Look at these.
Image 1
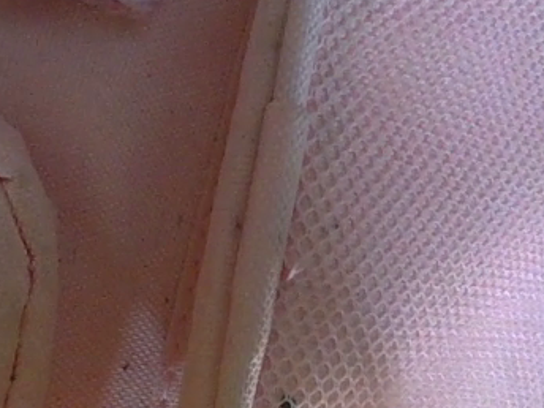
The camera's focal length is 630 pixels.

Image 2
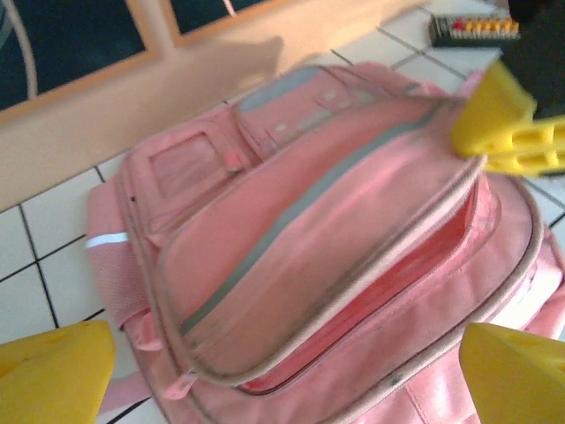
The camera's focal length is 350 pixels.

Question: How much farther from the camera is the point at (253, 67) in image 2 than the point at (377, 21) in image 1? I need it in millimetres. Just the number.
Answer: 394

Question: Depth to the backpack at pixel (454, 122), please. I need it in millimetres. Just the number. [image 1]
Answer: 112

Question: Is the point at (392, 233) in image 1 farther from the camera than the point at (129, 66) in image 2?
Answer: no

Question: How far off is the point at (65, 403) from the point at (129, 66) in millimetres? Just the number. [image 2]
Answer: 411

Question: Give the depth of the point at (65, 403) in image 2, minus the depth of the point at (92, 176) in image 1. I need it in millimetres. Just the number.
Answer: -34

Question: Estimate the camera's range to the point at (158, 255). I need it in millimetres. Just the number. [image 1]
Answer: 108

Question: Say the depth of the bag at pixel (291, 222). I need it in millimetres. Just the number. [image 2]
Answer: 189

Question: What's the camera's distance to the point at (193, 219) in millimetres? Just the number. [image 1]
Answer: 108

